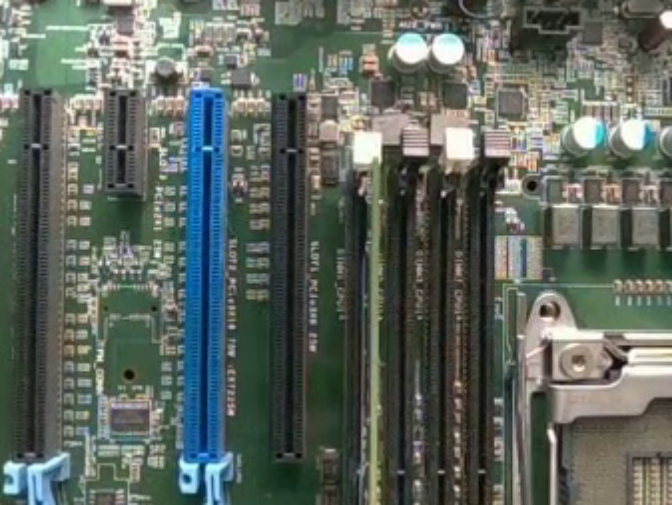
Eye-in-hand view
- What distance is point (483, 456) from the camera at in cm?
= 19.9
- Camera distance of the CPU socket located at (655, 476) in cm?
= 20.1
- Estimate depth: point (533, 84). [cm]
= 20.8
